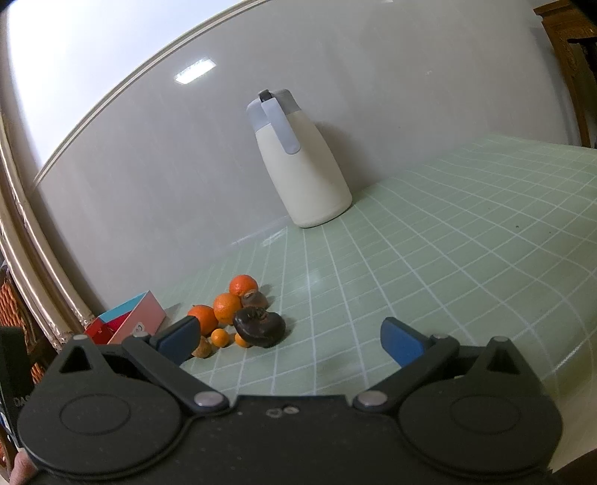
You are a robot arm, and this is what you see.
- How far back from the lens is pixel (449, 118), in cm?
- The range from the camera to pixel (449, 118) is 52.3 cm.
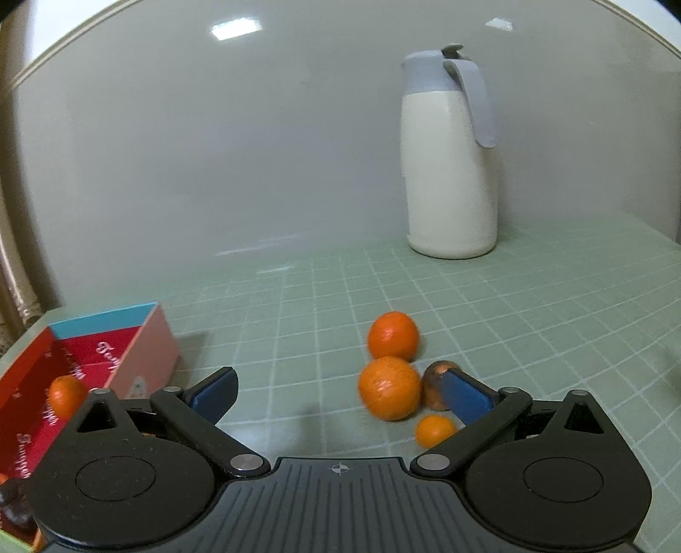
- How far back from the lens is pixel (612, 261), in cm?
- The range from the camera to pixel (612, 261) is 30.7 cm.
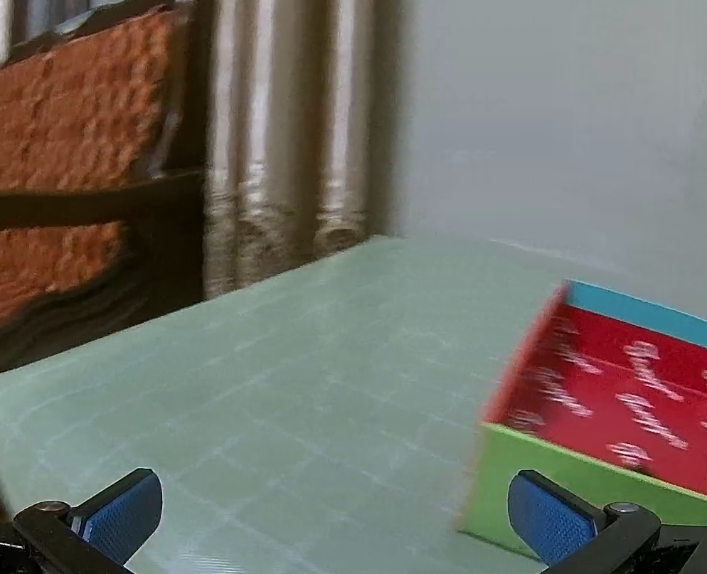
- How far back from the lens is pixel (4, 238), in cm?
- The range from the camera to pixel (4, 238) is 100.6 cm.
